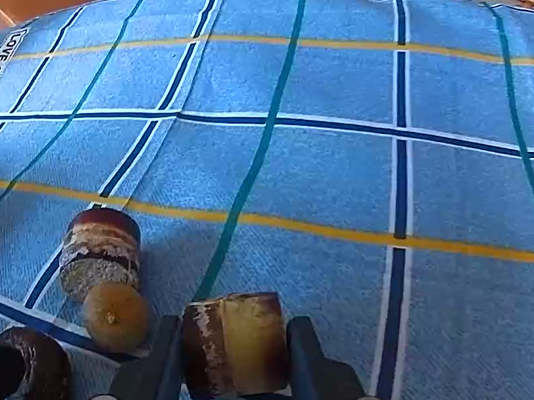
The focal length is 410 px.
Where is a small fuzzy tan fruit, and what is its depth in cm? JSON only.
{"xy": [114, 309], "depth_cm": 14.2}
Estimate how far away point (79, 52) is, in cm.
33.3
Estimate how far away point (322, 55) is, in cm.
26.6
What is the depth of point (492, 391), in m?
0.11
